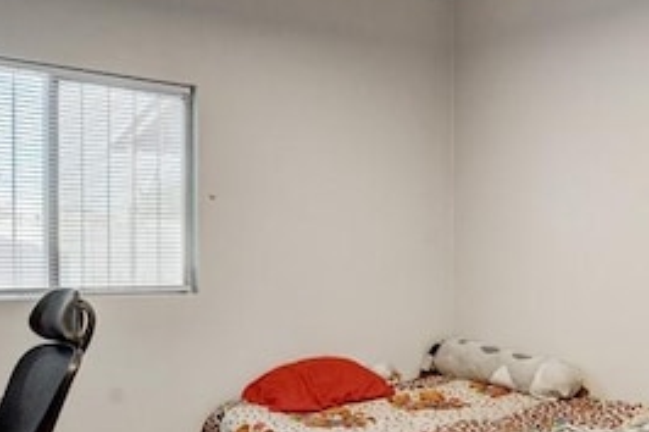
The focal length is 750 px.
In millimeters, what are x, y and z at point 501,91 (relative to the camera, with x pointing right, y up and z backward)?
(1022, 704, -4302)

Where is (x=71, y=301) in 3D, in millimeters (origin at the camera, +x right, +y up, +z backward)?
(-762, -266, -2340)

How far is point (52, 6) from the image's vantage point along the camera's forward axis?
3514 mm

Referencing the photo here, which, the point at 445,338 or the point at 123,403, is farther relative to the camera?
the point at 445,338

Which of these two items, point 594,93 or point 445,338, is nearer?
point 594,93

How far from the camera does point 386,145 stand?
4383 mm

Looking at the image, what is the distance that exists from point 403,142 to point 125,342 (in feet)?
6.37

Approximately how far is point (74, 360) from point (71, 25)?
189cm

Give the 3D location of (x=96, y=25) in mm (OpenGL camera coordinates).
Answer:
(-1033, 863, -3602)

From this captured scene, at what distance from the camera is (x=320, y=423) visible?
334 centimetres

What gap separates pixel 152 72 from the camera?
3.72 m

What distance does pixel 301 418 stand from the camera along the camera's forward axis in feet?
11.3

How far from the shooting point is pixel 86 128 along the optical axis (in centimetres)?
362

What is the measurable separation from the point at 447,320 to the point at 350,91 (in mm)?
1490

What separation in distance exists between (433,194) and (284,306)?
1.19 metres

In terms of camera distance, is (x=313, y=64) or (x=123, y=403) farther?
(x=313, y=64)

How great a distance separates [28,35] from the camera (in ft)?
11.3

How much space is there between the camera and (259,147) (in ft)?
13.0

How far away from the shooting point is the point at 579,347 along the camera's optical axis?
3.70 meters

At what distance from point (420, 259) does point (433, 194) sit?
409mm

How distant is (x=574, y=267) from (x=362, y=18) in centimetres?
183
